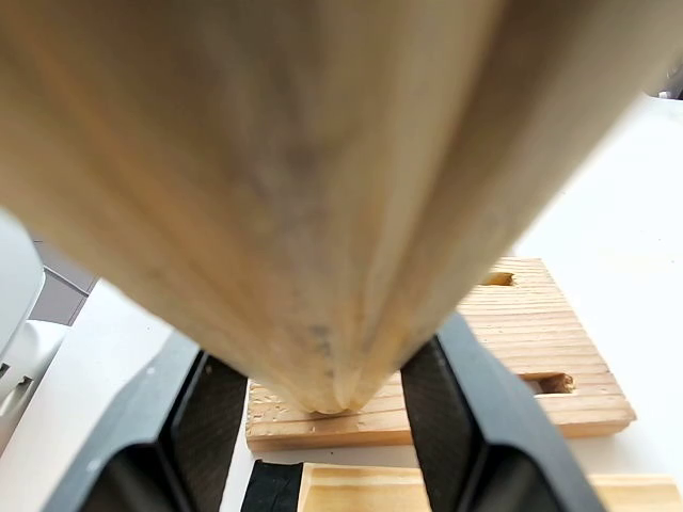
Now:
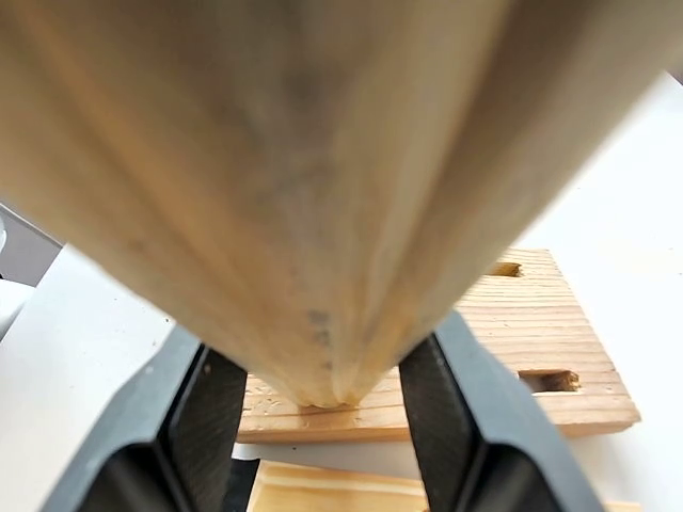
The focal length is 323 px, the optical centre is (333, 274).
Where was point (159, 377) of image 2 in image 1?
on the gripper
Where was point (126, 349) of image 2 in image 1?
hidden
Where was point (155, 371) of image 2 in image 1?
on the gripper
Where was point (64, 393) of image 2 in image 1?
hidden
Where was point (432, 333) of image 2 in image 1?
on the gripper
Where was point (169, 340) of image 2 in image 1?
on the gripper
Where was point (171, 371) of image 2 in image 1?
on the gripper
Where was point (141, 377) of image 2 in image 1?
on the gripper
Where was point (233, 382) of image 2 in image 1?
on the gripper
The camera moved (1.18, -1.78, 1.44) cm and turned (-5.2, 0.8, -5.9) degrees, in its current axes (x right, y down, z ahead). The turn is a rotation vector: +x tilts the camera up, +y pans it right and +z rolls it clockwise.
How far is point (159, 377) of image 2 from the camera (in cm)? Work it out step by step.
Same point in image 1: it moves with the camera, so can't triangulate
Depth by eye ≈ 6.3 cm
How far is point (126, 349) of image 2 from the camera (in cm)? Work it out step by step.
Same point in image 1: hidden, so can't triangulate
Depth by eye ≈ 20.5 cm
